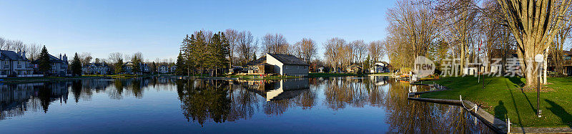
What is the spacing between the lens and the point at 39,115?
1365cm

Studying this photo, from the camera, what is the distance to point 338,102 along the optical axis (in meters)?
18.2

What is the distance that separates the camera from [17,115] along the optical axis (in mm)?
13617

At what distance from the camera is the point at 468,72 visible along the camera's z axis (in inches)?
1834

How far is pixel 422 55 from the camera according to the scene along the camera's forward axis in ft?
140

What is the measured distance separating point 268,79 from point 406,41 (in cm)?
2539

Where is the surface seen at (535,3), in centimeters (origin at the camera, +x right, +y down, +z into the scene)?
(1452, -370, 1511)

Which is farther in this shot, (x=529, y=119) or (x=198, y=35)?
(x=198, y=35)

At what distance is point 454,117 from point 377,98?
777cm

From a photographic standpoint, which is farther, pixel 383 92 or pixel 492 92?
pixel 383 92

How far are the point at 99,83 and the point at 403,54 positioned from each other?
55.2 metres

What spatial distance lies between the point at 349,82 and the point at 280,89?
18.5 m

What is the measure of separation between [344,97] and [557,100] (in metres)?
12.0

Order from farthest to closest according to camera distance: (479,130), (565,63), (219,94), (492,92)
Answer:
(565,63), (219,94), (492,92), (479,130)

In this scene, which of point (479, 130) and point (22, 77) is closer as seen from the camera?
point (479, 130)

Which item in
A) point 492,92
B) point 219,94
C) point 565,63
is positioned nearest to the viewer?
point 492,92

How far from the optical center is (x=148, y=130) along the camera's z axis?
1042cm

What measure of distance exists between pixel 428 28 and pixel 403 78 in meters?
11.6

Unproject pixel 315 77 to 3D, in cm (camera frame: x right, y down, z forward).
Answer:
(754, 254, 6606)

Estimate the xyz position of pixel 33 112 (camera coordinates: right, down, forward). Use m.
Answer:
(-13.80, 2.51, 14.24)

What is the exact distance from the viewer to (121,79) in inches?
2165

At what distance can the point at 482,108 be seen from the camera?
1366 centimetres

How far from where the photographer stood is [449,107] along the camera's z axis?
597 inches
